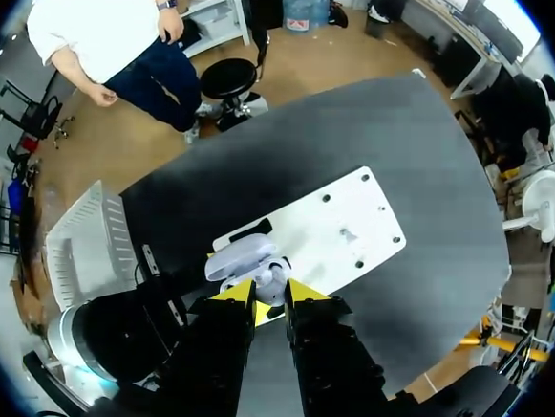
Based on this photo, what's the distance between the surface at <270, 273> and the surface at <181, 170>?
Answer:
12.7 inches
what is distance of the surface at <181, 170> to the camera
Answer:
14.0 inches
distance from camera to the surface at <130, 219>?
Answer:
13.5 inches
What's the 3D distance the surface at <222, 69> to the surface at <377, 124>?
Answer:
38.0 inches
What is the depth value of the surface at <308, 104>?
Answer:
14.5 inches
